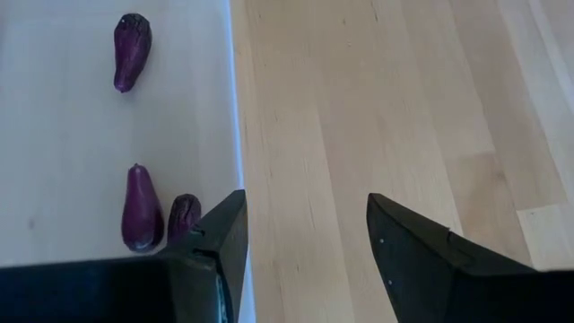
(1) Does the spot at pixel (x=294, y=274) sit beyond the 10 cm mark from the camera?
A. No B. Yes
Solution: B
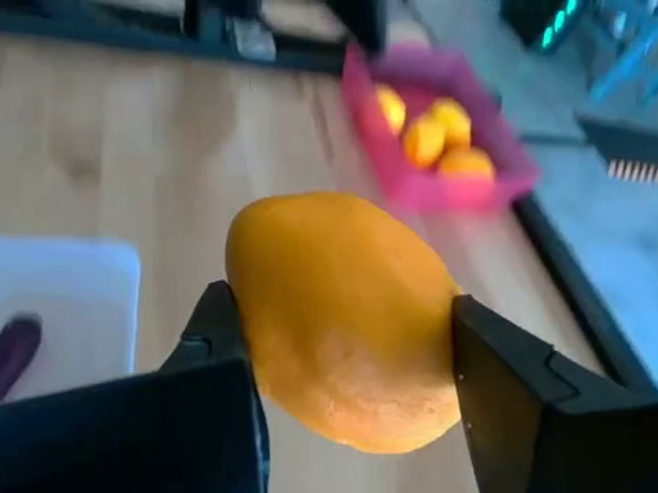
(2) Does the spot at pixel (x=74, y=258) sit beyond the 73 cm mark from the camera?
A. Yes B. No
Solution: B
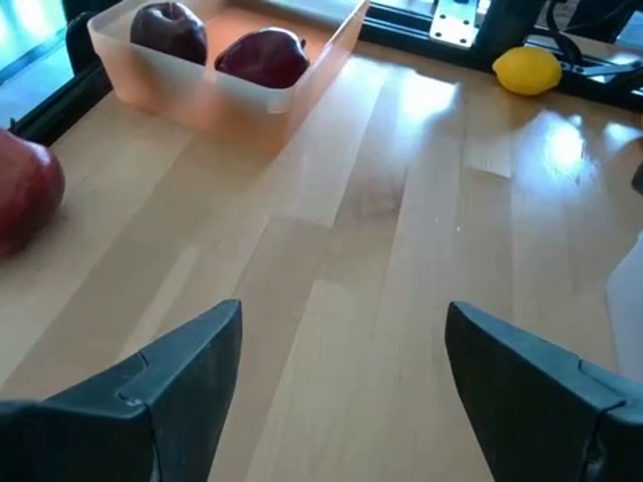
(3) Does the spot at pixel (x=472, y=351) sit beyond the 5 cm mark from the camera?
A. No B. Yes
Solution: B
